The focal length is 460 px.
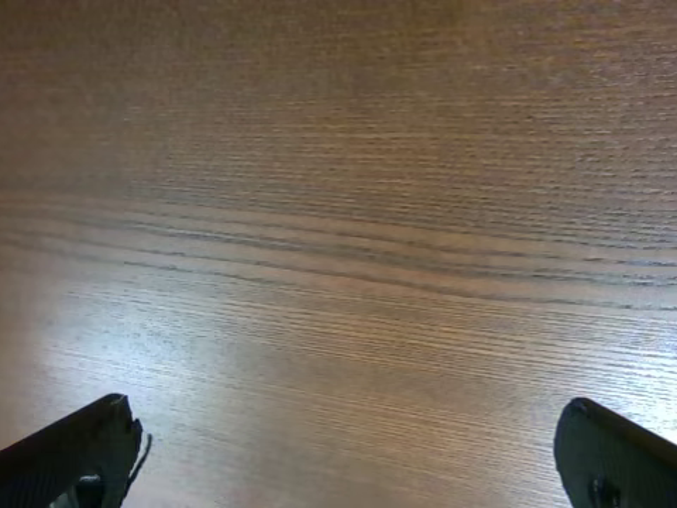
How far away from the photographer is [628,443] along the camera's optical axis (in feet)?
0.236

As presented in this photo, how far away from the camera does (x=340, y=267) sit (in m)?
0.218

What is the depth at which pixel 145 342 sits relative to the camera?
0.276m

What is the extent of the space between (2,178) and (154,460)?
0.663ft

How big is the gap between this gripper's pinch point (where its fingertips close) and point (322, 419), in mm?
165

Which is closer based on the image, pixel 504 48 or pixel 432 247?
pixel 504 48

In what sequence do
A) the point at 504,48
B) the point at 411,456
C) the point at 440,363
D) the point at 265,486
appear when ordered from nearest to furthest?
the point at 504,48 → the point at 440,363 → the point at 411,456 → the point at 265,486

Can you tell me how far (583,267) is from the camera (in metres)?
0.182

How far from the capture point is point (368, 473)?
25.1 centimetres

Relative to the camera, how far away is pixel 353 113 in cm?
19.4

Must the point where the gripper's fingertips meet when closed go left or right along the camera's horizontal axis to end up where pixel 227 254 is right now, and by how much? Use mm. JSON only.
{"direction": "left", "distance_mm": 58}

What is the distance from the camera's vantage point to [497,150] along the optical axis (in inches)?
7.07

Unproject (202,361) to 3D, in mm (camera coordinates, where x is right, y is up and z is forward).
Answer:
(-78, -62, 265)

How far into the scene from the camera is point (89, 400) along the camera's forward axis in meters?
0.310

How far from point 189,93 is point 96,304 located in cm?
14.5

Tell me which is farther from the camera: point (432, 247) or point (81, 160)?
point (81, 160)

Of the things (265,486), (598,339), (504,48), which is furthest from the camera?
(265,486)

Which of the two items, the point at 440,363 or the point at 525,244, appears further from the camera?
the point at 440,363

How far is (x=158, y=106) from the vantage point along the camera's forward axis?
223mm

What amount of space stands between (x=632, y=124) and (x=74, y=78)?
0.840 feet

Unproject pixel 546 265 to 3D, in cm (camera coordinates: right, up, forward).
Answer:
(8.6, -0.5, 18.7)

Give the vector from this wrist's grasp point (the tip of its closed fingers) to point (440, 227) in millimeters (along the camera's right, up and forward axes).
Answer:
(43, 46, 101)

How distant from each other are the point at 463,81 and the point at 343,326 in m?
0.124

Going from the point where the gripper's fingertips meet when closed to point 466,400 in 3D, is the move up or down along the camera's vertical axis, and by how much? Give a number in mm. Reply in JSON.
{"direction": "down", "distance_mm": 35}

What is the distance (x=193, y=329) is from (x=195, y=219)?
0.065m

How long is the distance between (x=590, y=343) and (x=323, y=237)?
12.5cm

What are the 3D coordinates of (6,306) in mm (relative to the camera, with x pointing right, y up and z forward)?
(-223, -36, 308)
